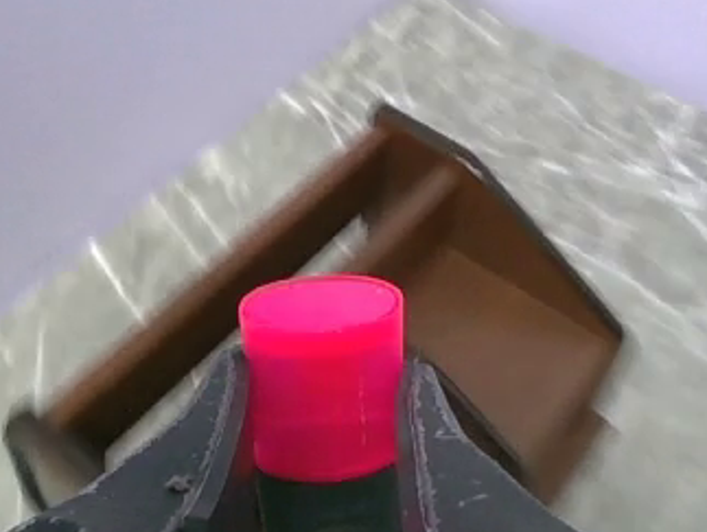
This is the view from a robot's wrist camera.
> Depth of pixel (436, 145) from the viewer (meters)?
Estimated at 0.338 m.
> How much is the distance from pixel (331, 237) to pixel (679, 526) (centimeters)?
20.7 cm or so.
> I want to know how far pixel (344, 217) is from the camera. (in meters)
Close to 0.350 m.
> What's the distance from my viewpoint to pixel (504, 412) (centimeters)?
Looks like 32.1 cm.
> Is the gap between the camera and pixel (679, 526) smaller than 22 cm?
no
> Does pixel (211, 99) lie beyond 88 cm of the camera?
no
